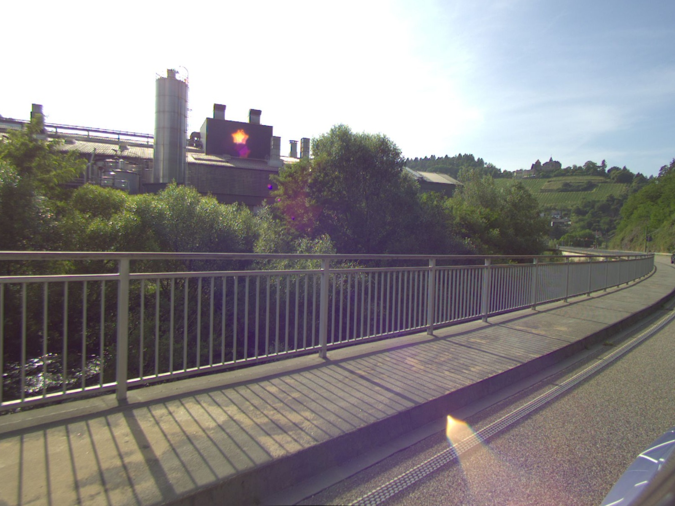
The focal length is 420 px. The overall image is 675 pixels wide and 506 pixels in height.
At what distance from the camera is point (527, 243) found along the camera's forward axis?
2583 inches

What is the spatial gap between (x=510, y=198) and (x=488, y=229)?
10644 mm

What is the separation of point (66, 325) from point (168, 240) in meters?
6.39

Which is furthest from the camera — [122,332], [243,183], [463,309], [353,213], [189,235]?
[243,183]

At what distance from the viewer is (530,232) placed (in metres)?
69.3

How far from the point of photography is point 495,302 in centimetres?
807

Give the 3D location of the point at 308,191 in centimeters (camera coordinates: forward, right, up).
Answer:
(3543, -253, 506)

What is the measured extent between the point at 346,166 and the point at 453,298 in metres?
27.6

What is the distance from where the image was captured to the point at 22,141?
65.7ft

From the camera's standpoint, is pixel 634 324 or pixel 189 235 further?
pixel 189 235

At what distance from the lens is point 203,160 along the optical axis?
220 ft

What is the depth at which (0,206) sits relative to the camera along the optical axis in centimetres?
1651

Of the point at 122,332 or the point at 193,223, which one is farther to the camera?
the point at 193,223

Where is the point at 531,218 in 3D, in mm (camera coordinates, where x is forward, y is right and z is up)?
(71094, 32109, 5568)

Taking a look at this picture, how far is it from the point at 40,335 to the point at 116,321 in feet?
12.8

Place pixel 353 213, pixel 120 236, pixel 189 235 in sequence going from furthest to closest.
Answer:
pixel 353 213 > pixel 189 235 > pixel 120 236

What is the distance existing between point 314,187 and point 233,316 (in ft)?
49.4

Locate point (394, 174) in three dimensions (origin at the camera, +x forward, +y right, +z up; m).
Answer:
(34.98, 4.71, 6.29)

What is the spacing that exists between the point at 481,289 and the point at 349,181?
26.4 metres

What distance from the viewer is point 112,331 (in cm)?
1857

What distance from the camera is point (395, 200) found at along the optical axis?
33009mm

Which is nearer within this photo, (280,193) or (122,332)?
(122,332)

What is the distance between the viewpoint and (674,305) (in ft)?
41.7
